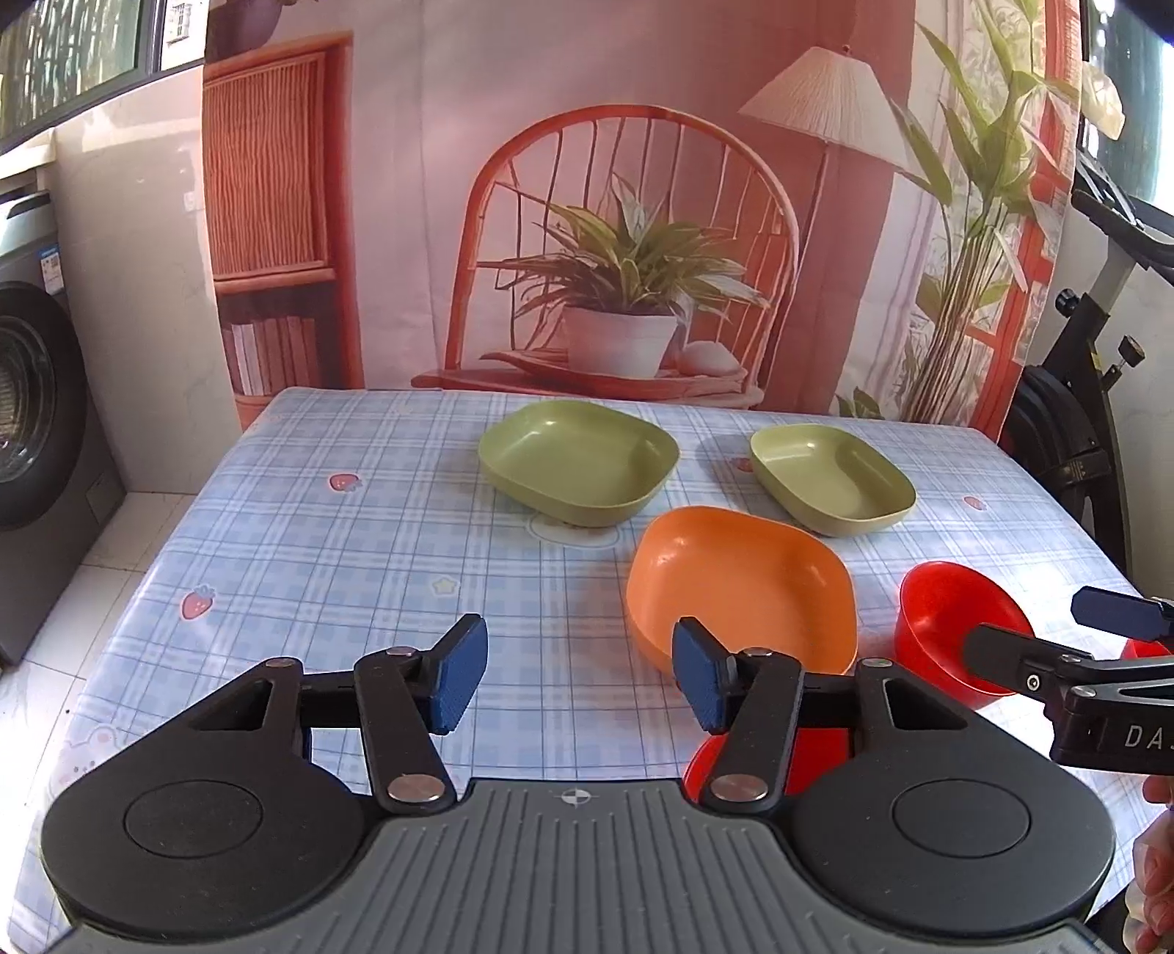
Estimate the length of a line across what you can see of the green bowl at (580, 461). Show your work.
True span ≈ 14.7 cm
Opposite edges: (490, 427), (658, 492)
Span in pixels = √((658 - 490)² + (492 - 427)²) = 180 px
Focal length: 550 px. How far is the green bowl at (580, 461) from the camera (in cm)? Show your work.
Depth = focal length × true span / span in pixels = 550 × 14.7 / 180 = 44.9 cm
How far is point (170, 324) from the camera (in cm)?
90.6
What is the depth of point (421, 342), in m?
0.642
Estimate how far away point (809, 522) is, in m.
0.408
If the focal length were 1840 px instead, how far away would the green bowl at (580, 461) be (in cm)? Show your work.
Depth = focal length × true span / span in pixels = 1840 × 14.7 / 180 = 150.3 cm
